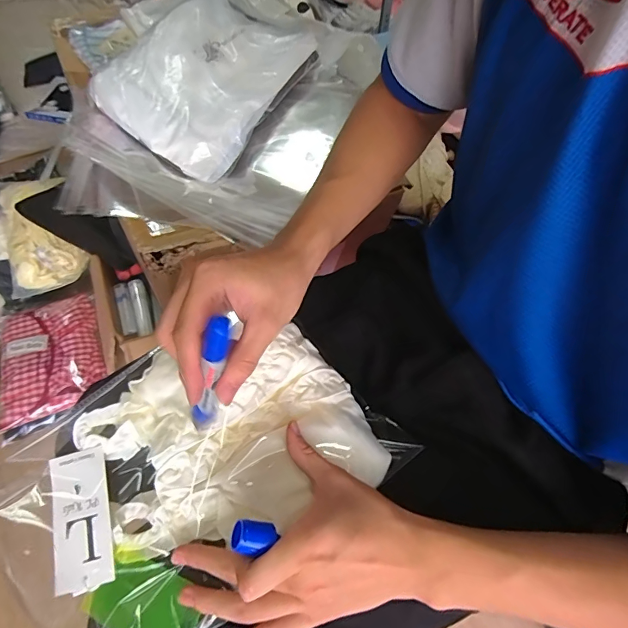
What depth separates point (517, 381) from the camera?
0.344 metres

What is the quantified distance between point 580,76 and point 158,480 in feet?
1.267

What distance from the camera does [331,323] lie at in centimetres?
43.7

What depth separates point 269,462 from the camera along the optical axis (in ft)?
1.135

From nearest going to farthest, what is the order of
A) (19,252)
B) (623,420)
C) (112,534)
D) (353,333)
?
1. (623,420)
2. (112,534)
3. (353,333)
4. (19,252)

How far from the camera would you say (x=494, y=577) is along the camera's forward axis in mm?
292

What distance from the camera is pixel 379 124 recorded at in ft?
1.277

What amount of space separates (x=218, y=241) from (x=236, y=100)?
0.224 meters

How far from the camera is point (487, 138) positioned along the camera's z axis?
28.2 centimetres

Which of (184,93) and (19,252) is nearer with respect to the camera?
(184,93)

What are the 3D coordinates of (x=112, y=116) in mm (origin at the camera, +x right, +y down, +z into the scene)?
(-297, -292, 590)

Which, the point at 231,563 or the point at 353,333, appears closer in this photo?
the point at 231,563

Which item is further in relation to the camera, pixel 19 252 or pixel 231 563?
pixel 19 252

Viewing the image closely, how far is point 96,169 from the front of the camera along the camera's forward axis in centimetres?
55.0

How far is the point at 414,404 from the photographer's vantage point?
0.396 m

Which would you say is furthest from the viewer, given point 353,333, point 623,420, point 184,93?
point 184,93

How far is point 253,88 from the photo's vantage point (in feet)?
1.950

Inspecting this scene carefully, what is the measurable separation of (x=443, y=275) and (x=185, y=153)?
0.409 m

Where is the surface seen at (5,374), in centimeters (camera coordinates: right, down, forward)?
(-66.5, 12.8, 88.0)

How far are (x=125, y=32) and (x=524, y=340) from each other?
78.3 cm

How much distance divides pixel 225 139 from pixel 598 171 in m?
0.492

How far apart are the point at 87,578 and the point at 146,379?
0.158 m

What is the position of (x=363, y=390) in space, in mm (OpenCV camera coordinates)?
(50, 76, 424)
